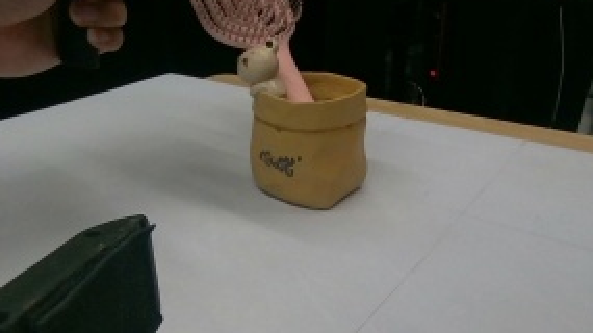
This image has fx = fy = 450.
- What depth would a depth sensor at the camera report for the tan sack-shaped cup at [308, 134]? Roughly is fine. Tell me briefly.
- The depth of the tan sack-shaped cup at [308, 134] is 11 in.
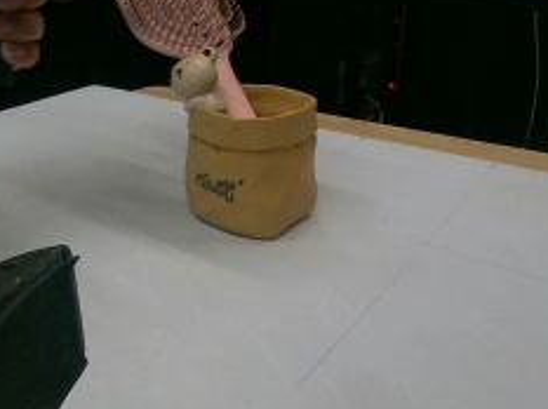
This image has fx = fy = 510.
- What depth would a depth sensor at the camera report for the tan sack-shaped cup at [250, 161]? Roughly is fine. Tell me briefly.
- The depth of the tan sack-shaped cup at [250, 161] is 11 in.
